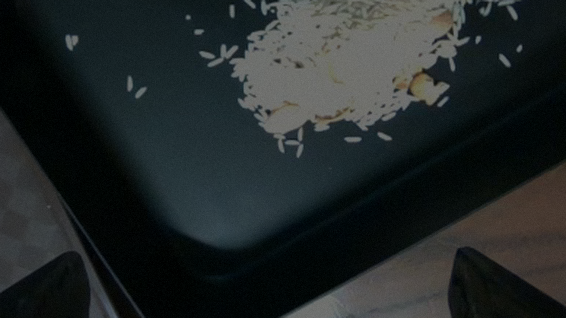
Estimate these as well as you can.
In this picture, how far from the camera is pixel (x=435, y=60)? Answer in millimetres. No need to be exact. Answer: About 203 mm
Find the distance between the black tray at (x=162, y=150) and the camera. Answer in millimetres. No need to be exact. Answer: About 214 mm
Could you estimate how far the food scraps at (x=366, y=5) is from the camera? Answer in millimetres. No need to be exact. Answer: About 186 mm
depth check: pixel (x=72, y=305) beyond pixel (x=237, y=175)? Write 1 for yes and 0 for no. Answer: 0
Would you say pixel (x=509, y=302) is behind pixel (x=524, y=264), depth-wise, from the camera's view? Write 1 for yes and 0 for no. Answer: 0
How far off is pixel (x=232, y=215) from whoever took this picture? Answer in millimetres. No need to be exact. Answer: About 221 mm
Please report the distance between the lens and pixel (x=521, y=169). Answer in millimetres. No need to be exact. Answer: About 180 mm
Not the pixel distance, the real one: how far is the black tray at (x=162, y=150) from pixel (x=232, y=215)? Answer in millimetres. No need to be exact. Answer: About 44 mm
